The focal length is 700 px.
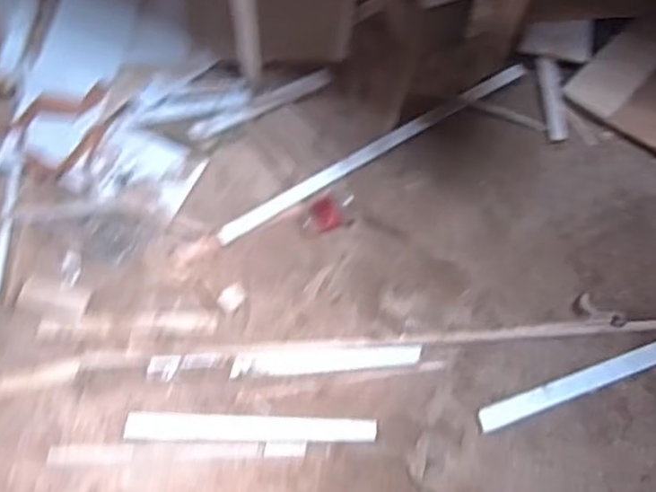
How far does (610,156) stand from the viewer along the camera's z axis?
1684 millimetres

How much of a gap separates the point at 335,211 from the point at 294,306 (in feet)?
0.80

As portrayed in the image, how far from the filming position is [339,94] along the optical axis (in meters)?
1.74

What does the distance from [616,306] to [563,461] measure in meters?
0.36

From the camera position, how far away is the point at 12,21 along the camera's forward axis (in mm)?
1788

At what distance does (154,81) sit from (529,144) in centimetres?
93.8

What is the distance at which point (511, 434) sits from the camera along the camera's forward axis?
143.5 centimetres

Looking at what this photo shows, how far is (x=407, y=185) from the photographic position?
1677 mm

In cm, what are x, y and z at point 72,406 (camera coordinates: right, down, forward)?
(-52.0, 32.6, 142.9)

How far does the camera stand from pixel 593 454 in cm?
143.0

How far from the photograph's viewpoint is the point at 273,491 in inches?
54.73

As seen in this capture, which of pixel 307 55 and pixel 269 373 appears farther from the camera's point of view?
pixel 307 55

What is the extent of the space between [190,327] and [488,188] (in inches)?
30.24

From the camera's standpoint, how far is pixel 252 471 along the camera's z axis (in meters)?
1.40

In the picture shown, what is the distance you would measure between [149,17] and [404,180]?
792 mm

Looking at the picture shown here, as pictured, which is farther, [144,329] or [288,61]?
[288,61]

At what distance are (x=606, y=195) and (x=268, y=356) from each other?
34.15 inches

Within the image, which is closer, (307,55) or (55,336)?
(55,336)

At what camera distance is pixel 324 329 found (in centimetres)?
153.3

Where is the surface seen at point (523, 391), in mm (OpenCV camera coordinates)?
(412, 307, 1481)

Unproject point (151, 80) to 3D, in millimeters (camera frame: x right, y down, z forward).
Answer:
(-440, -412, 1748)
